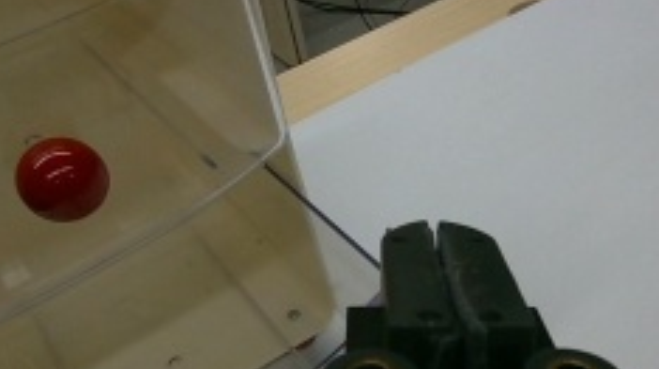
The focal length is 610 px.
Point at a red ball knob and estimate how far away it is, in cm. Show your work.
Pixel: (60, 173)
Edge pixels: (61, 139), (61, 221)
Size in the image = 221 − 139 = 82 px
True size ≈ 1.7 cm
Depth = focal length × true size / size in the image = 610 × 1.7 / 82 = 12.6 cm
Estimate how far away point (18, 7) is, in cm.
26.1
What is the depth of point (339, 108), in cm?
39.0
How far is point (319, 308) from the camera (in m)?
0.251
